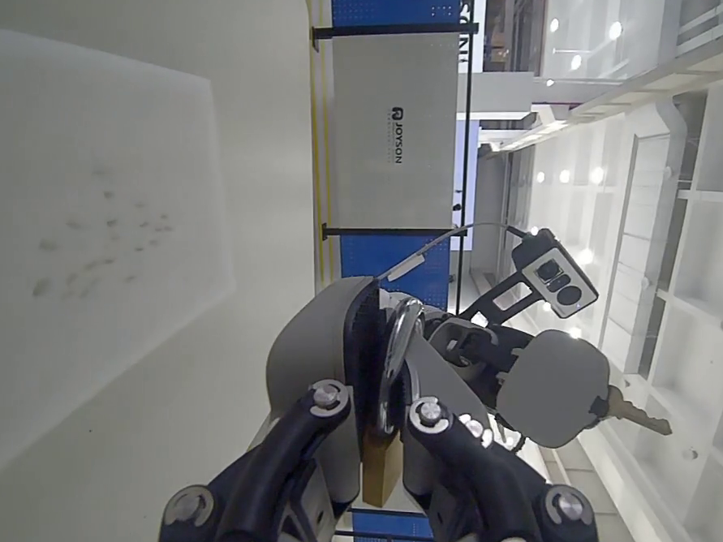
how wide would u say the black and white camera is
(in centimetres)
3.4
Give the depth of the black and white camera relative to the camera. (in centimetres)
28.4
